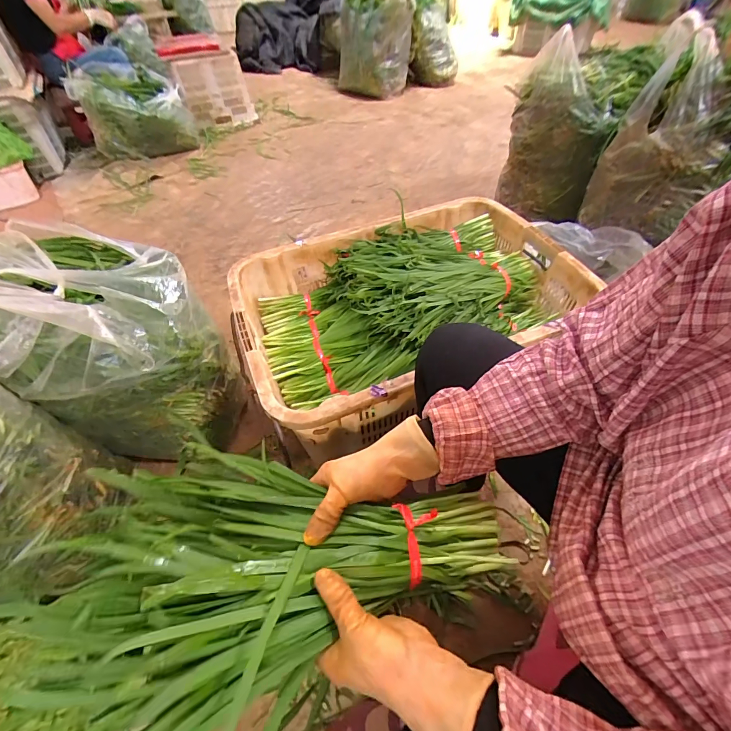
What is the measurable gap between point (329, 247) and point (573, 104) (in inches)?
34.62

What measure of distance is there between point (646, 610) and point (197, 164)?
2.340 m

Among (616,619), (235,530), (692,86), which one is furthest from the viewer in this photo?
(692,86)

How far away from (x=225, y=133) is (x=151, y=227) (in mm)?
923

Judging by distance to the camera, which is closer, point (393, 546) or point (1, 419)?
point (393, 546)

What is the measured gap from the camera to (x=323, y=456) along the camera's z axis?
2.422ft

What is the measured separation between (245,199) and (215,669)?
5.728ft

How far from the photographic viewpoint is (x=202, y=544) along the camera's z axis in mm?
349

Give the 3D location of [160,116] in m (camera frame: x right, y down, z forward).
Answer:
(-0.965, -1.176, 1.743)

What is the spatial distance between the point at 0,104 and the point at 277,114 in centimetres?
131.3

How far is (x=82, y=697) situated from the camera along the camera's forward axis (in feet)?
0.933

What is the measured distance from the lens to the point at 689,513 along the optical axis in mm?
192

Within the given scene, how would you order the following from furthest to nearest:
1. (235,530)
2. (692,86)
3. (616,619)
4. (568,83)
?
(568,83)
(692,86)
(235,530)
(616,619)

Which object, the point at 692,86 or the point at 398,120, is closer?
the point at 692,86

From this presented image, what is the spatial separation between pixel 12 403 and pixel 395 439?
64.4 cm

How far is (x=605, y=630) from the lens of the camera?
0.914 feet

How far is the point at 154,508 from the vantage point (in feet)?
1.288

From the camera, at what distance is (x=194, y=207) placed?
1.652 metres

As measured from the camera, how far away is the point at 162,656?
0.293 metres

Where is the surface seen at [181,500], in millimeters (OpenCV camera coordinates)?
(-197, 146, 392)

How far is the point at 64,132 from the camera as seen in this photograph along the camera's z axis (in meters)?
2.072

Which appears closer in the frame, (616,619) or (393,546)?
(616,619)

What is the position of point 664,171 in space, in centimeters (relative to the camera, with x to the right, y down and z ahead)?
(70.5, -45.6, 82.7)
